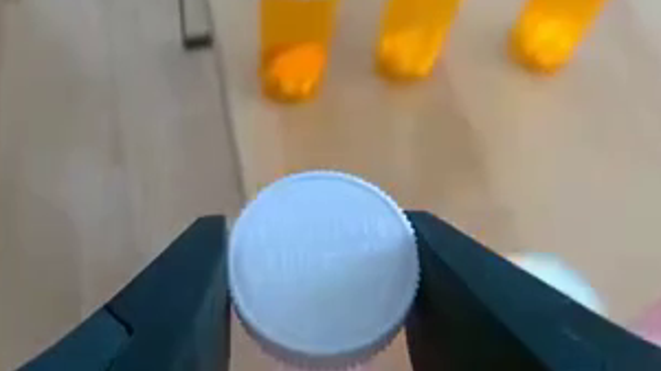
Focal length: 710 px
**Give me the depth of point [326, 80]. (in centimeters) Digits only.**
24.7

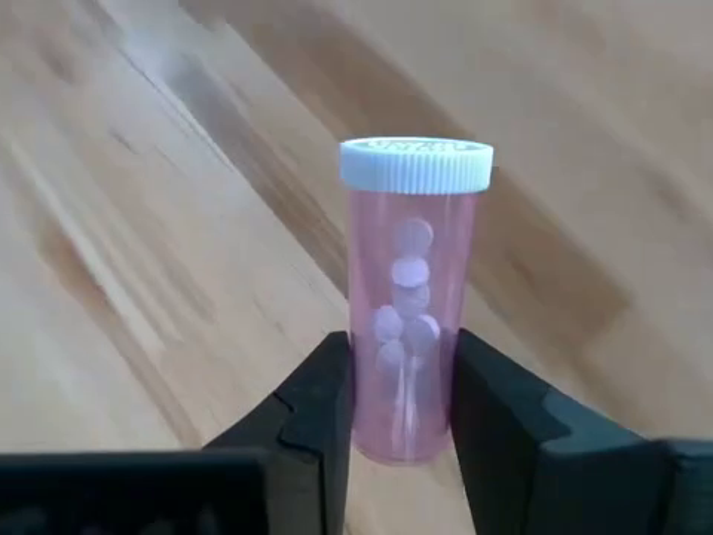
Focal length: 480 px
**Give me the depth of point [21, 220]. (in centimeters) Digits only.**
23.5

